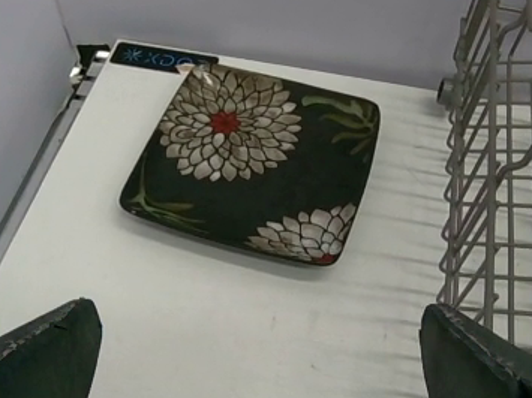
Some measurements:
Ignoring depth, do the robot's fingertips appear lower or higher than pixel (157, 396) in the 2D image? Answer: Higher
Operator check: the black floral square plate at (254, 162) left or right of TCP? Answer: Left
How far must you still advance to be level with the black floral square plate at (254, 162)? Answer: ~0.316 metres
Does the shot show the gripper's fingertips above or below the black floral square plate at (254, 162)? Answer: Below
